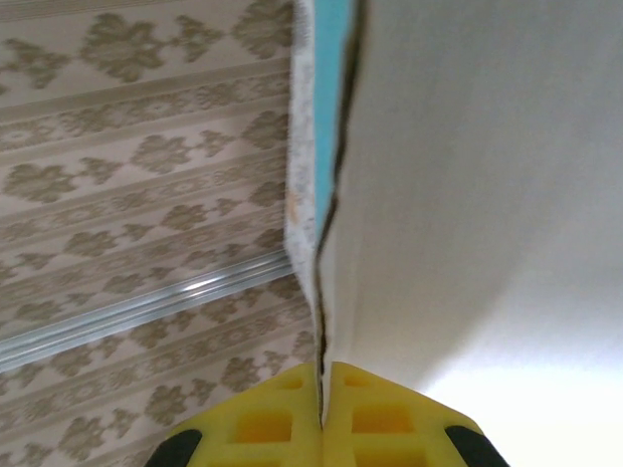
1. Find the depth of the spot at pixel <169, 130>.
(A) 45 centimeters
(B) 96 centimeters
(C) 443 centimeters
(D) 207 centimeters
(A) 45 centimeters
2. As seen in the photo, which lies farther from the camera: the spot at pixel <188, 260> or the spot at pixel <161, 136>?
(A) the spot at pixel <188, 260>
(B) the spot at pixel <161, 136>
(A) the spot at pixel <188, 260>
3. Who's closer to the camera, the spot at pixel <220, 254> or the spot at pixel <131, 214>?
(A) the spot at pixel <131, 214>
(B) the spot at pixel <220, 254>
(A) the spot at pixel <131, 214>
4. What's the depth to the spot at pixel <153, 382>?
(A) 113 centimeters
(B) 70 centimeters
(B) 70 centimeters
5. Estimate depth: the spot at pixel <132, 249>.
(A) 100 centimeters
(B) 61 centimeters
(B) 61 centimeters
